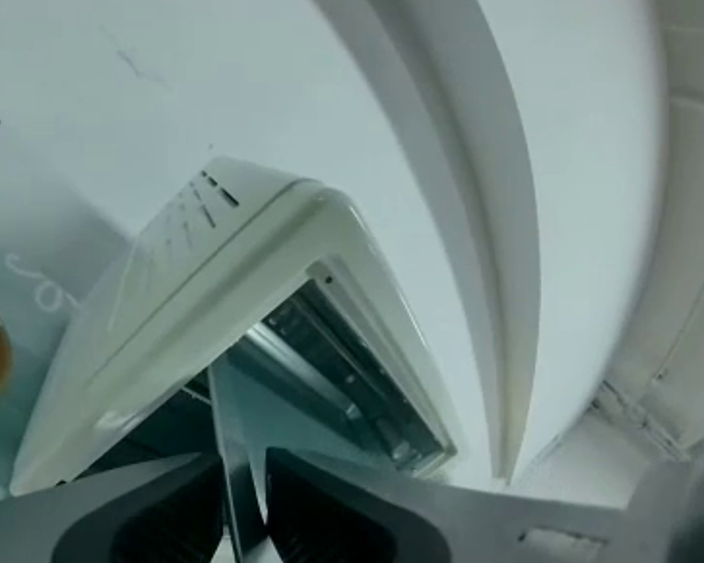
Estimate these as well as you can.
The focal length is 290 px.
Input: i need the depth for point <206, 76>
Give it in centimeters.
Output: About 34.5 centimeters from the camera.
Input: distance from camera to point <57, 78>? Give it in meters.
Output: It's roughly 0.221 meters from the lens.
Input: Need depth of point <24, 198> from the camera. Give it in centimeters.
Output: Close to 24.3 centimeters.
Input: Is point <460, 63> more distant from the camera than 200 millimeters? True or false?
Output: True.
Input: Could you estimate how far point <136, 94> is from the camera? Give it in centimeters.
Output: Approximately 29.8 centimeters.
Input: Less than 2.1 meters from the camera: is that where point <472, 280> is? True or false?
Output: True.
